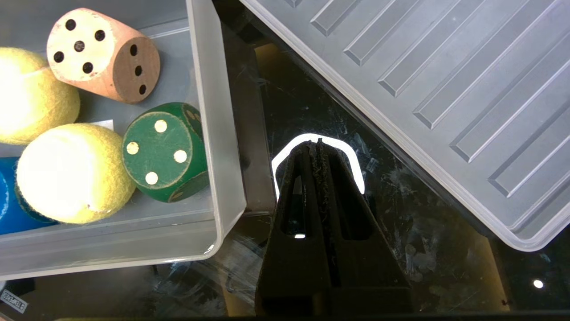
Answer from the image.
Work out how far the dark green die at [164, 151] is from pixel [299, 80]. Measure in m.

0.105m

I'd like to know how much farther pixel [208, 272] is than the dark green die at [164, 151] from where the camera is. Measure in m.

0.046m

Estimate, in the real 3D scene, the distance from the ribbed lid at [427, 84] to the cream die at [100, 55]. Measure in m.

0.207m

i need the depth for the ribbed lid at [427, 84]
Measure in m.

0.187m

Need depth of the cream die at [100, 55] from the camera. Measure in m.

0.172m

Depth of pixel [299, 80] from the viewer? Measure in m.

0.208m

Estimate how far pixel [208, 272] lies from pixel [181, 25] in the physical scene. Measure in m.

0.188m

